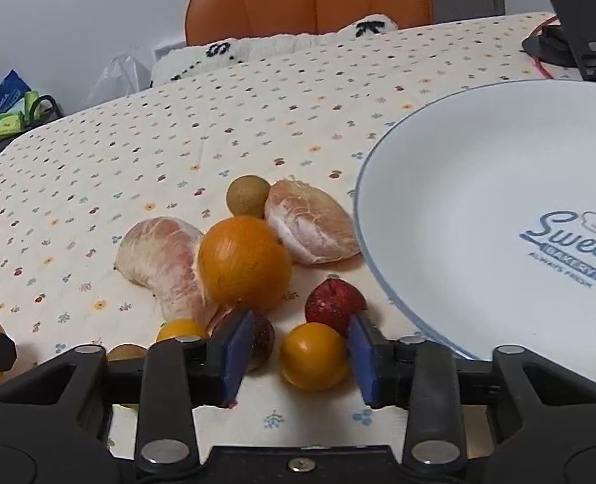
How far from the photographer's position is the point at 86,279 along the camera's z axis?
0.832 ft

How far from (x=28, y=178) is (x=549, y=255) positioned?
17.49 inches

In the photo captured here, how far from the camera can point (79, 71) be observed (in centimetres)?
165.0

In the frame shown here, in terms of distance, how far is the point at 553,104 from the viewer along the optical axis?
226 millimetres

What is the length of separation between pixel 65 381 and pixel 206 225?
19.0 centimetres

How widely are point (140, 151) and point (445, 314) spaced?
0.306m

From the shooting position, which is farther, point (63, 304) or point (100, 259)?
point (100, 259)

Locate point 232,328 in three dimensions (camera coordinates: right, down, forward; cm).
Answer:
(-1.7, 2.3, 11.9)

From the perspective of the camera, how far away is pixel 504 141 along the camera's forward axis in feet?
0.760

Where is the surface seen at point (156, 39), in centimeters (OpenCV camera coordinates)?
(-55.1, -77.6, 159.7)

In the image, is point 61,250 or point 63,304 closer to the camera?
point 63,304

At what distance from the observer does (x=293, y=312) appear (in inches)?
7.94

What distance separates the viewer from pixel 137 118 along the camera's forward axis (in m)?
0.446

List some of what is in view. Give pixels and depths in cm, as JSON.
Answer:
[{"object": "brown round fruit", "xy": [248, 197], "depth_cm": 24.8}, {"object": "small orange fruit", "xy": [314, 356], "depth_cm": 15.6}, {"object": "red fruit", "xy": [333, 300], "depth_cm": 17.7}]

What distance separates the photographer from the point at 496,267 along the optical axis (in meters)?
0.185

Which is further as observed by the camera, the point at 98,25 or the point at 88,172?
the point at 98,25

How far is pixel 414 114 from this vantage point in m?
0.230

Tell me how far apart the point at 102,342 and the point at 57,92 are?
1884 millimetres
